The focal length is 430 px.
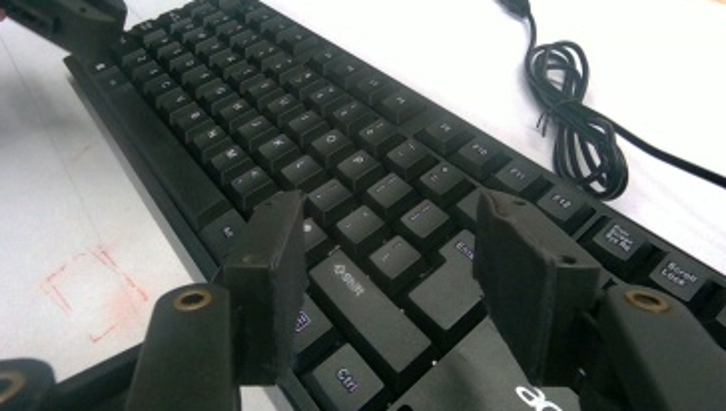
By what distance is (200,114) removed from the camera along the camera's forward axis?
0.688 ft

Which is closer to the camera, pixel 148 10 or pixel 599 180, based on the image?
pixel 599 180

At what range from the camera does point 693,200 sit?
18.5 cm

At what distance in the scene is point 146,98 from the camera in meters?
0.230

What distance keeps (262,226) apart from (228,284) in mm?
16

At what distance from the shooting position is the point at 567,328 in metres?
0.074

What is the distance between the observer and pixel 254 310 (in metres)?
0.073

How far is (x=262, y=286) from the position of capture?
2.81 inches

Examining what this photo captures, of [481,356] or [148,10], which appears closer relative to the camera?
[481,356]

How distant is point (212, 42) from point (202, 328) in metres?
0.233

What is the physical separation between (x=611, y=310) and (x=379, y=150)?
13.0cm

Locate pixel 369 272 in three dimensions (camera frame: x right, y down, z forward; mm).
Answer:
(2, 23, 152)

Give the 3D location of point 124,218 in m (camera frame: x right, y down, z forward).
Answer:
(-0.109, 0.006, 0.194)

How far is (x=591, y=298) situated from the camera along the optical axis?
0.072 m

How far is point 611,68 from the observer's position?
251 millimetres

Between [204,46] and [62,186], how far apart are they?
0.358 feet

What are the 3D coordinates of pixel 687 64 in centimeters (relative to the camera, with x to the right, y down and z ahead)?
(18.6, -8.1, 25.1)

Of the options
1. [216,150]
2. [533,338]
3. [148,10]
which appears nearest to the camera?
[533,338]

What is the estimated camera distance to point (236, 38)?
0.255 metres

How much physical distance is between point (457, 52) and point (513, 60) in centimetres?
3.4

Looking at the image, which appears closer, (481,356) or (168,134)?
(481,356)

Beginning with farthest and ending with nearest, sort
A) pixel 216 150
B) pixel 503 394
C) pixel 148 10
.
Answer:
pixel 148 10 > pixel 216 150 > pixel 503 394

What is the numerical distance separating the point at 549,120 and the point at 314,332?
163 mm
